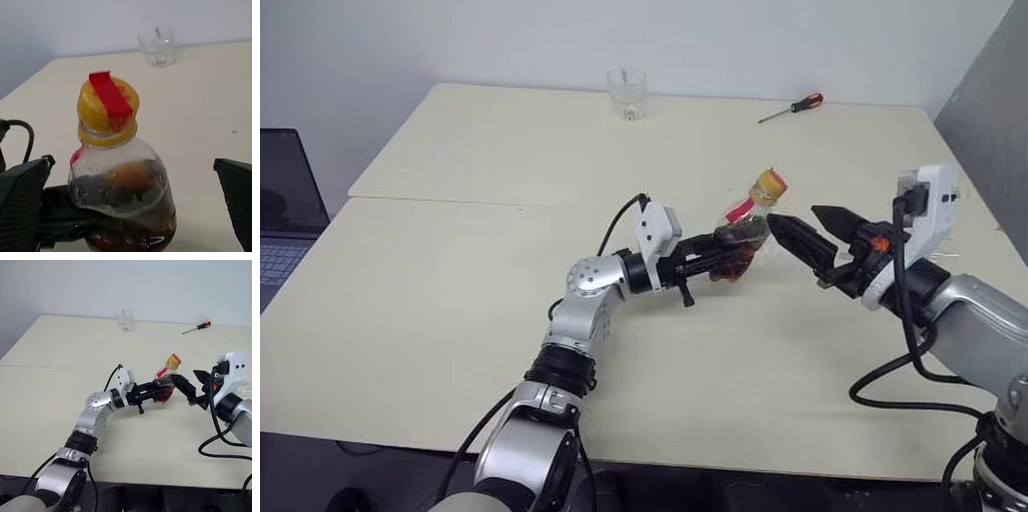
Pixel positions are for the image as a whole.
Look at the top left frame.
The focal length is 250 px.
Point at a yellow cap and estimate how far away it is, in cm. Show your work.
Pixel: (108, 104)
Edge pixels: (77, 109), (137, 109)
Size in pixels = 137 - 77 = 60 px
Physical size ≈ 2.8 cm
Distance = focal length * physical size / size in pixels = 250 * 2.8 / 60 = 11.7 cm
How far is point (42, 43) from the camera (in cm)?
89.3
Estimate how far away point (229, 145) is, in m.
0.35
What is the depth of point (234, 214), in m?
0.09
